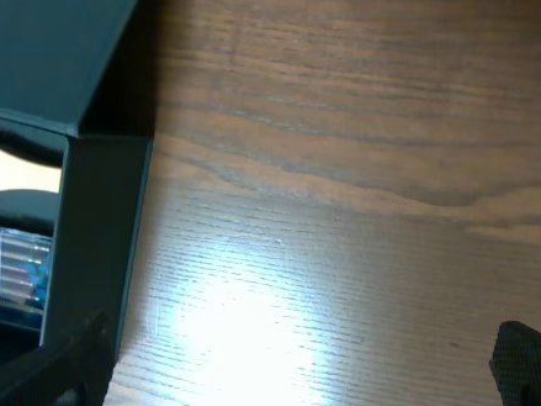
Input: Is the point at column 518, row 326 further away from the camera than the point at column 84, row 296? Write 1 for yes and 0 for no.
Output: 0
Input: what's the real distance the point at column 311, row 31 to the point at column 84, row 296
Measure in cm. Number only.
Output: 21.8
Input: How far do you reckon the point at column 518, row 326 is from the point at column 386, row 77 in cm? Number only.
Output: 19.7
